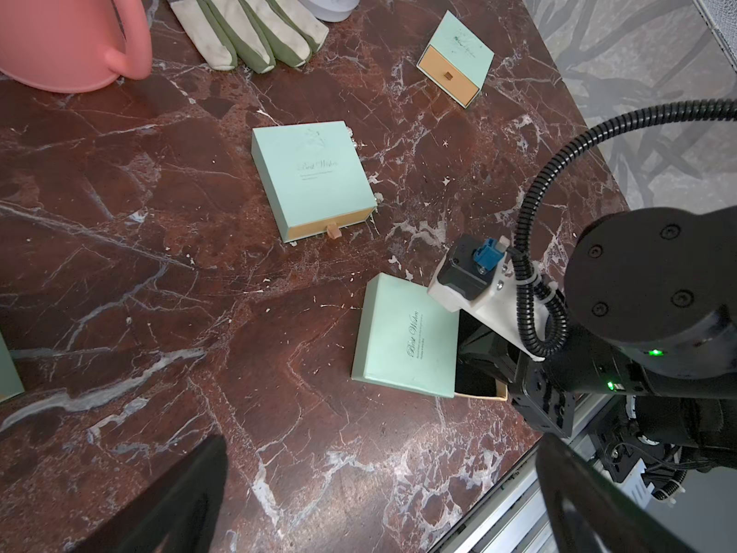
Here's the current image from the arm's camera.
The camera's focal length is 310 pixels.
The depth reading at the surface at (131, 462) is 22 centimeters.
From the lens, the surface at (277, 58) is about 35 centimeters away.
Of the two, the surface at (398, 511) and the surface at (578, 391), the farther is the surface at (398, 511).
